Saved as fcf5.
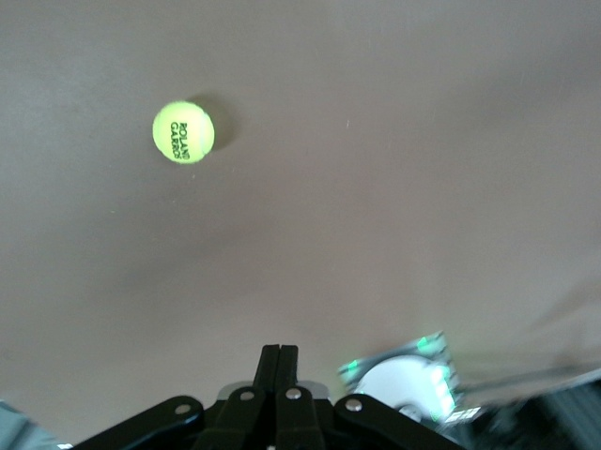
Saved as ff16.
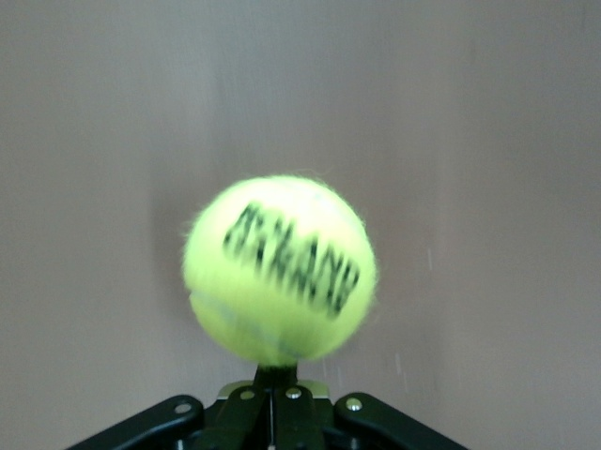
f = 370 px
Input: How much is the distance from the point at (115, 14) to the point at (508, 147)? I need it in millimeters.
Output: 189 mm
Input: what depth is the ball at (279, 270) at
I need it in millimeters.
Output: 118 mm
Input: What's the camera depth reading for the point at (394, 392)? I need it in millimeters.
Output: 179 mm
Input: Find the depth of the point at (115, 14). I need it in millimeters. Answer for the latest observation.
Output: 156 mm
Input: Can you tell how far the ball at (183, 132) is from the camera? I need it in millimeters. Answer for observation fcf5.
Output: 395 mm
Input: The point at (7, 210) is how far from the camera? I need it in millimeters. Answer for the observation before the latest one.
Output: 491 mm
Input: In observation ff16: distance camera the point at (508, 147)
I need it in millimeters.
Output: 174 mm
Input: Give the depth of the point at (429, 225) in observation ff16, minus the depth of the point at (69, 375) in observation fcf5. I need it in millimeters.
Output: -466 mm
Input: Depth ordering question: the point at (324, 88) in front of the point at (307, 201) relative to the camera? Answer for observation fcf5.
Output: Yes
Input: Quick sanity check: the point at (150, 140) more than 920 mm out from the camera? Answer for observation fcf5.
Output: No
